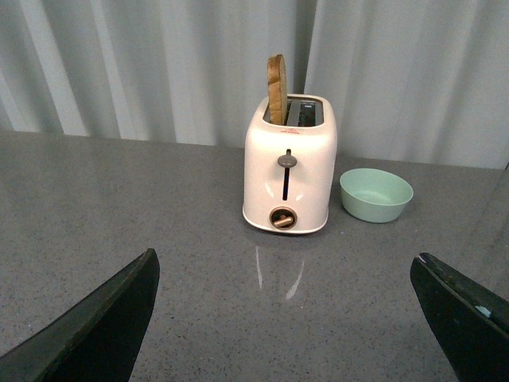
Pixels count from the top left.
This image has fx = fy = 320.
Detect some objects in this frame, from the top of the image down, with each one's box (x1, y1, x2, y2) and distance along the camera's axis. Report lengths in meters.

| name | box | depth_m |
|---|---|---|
| bread slice | [267, 54, 287, 125] | 0.438 |
| white toaster | [243, 95, 337, 234] | 0.405 |
| green bowl | [340, 168, 414, 223] | 0.586 |

